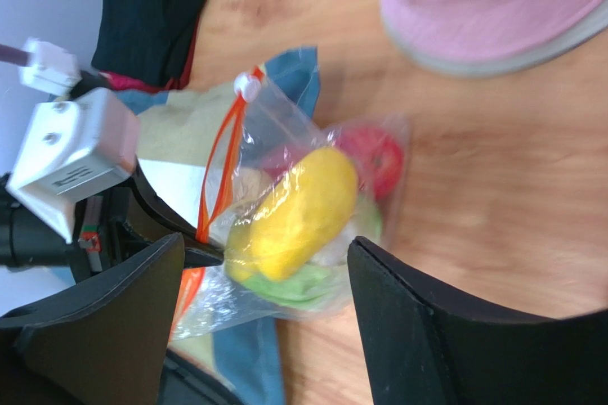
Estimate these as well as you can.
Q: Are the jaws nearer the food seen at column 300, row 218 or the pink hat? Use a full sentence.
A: Checking the food seen at column 300, row 218 against the pink hat, the one nearer my gripper is the food.
